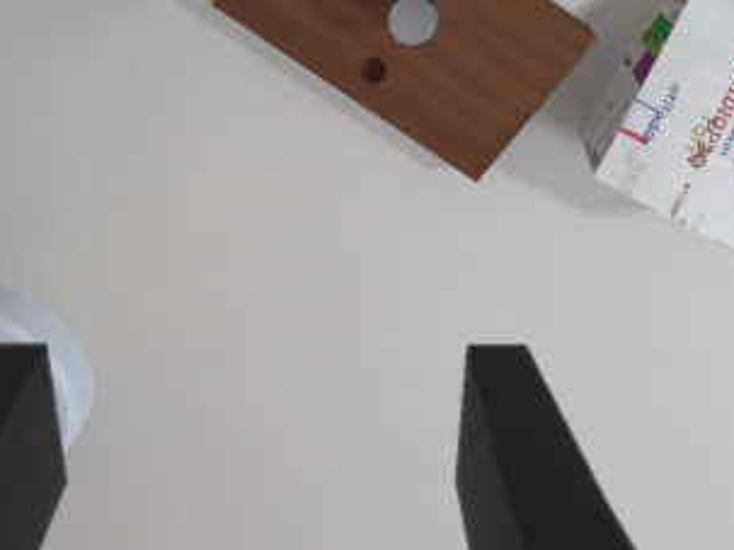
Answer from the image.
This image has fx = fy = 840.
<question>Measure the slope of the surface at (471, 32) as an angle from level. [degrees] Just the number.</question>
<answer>0</answer>
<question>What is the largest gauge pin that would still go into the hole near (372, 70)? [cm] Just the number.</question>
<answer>1</answer>
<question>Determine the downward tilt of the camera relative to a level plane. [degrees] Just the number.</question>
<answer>58</answer>
